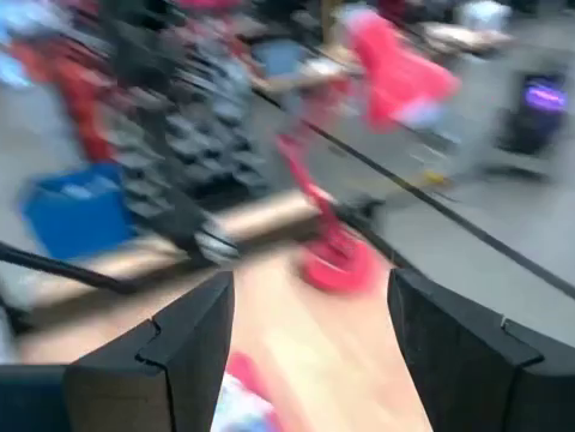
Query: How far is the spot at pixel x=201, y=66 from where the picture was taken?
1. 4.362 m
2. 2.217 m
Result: 2
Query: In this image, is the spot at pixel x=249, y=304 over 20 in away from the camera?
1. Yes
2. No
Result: 1
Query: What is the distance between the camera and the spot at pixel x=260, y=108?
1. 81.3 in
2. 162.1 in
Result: 2
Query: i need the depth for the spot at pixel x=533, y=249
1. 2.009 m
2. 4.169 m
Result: 1
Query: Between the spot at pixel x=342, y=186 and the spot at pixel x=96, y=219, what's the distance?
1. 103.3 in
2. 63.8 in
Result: 2
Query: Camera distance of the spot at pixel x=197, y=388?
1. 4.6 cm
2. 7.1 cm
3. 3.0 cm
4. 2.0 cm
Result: 2
